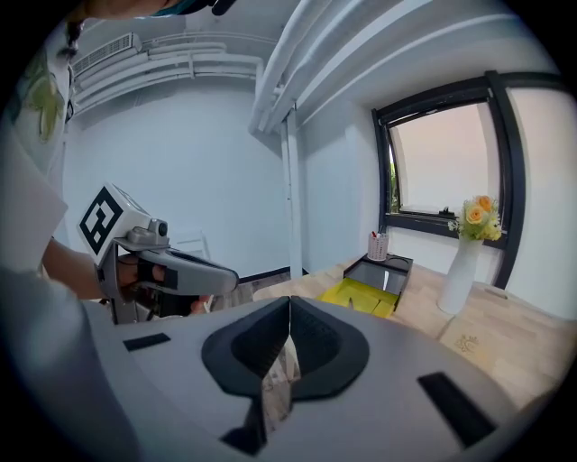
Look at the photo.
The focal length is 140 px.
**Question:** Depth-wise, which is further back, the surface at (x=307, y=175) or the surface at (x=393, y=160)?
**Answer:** The surface at (x=307, y=175)

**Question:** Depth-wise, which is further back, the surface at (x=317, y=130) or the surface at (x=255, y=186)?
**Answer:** The surface at (x=255, y=186)

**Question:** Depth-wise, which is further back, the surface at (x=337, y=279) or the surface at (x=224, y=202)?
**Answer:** The surface at (x=224, y=202)

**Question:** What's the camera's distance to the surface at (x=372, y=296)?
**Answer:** Approximately 39.7 centimetres

